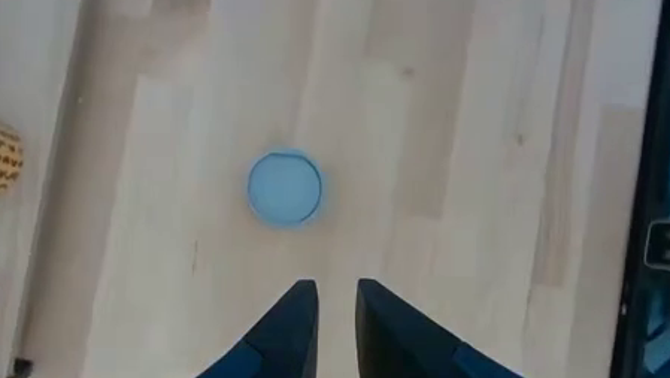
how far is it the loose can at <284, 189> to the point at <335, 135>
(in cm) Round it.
7

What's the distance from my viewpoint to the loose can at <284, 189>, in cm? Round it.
39

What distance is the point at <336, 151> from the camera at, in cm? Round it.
43

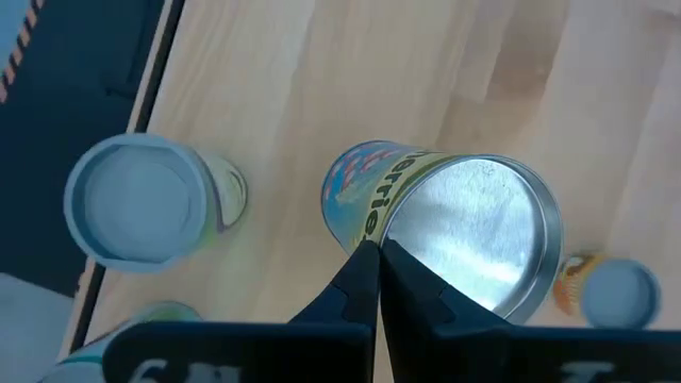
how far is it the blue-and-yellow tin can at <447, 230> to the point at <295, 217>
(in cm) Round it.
14

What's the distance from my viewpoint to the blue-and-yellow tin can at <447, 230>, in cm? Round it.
12

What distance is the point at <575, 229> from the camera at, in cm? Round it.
30

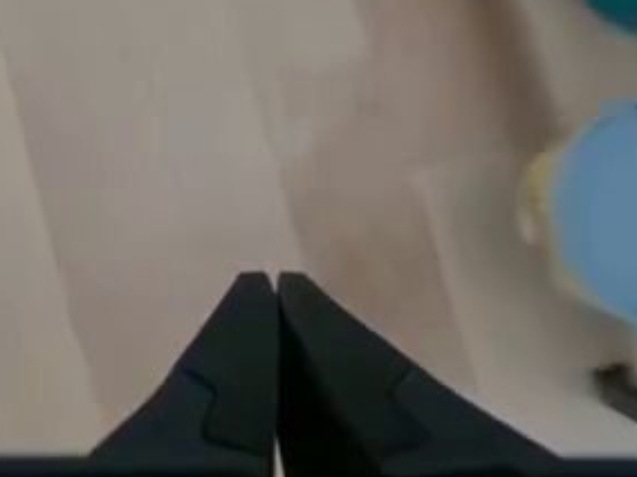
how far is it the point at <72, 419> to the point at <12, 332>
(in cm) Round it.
4

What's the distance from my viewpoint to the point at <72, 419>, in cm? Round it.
29

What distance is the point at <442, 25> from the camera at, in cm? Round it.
29

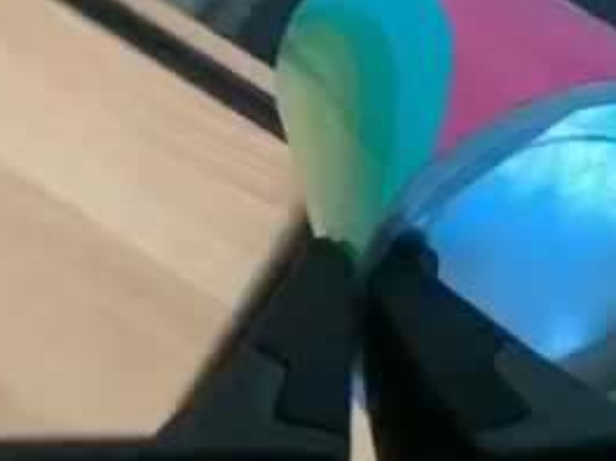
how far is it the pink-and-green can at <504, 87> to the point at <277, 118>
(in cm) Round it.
31

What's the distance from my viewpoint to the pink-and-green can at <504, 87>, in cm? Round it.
10

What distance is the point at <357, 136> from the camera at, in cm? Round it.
11

